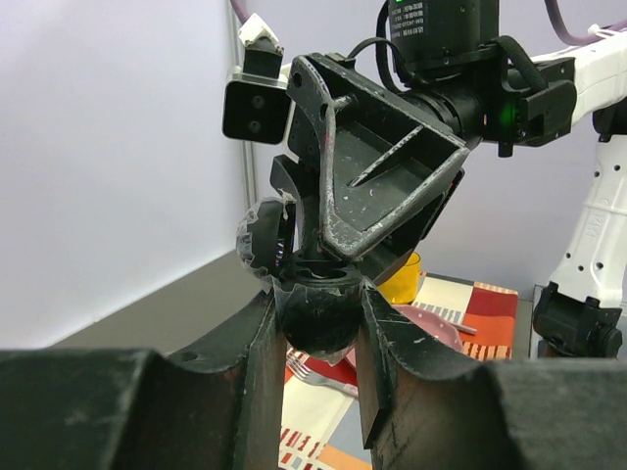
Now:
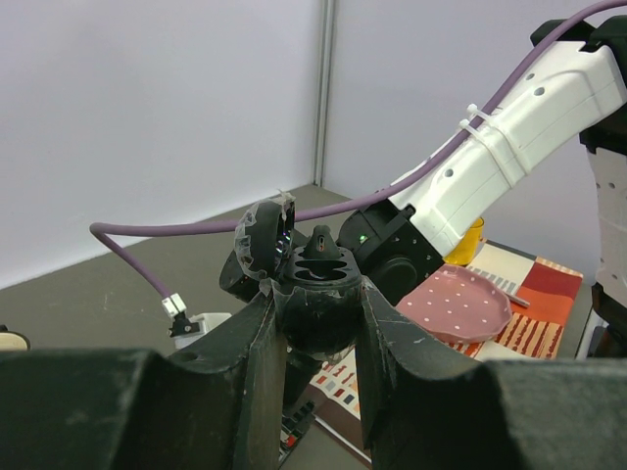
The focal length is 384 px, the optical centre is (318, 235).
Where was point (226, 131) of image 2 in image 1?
[153, 204]
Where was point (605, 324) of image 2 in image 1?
[542, 338]
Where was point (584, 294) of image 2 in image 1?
[522, 310]
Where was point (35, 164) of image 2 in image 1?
out of view
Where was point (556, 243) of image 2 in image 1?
[489, 265]
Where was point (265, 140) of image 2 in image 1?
[194, 206]
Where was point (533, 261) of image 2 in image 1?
[472, 287]
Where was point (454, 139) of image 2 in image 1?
moved
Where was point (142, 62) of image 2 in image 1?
[51, 146]
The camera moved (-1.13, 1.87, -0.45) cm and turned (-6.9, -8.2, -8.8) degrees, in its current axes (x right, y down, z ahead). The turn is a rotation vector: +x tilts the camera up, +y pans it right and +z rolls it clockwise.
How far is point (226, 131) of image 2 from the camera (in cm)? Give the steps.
In image 1: (153, 204)
Lens distortion: small
With the camera's turn undone = (153, 204) rotated by (6.9, 8.2, 8.8) degrees = (222, 139)
Disparity in y = 139 − 131 = 8 px, too small to triangulate
Estimated depth ≈ 84.4 cm
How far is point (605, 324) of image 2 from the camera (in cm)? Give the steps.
In image 1: (542, 338)
Lens distortion: small
With the camera's turn undone = (542, 338) rotated by (6.9, 8.2, 8.8) degrees = (597, 337)
Disparity in y = 337 − 324 = 13 px
Pixels from centre = 337 − 235 = 102 px
Depth = (focal length × move down − pixels from centre × move ahead) / disparity = (384 × 1.87 − 102 × (-0.45)) / 13 = (718.08 − (-45.9)) / 13 = 763.98 / 13 = 58.8 cm
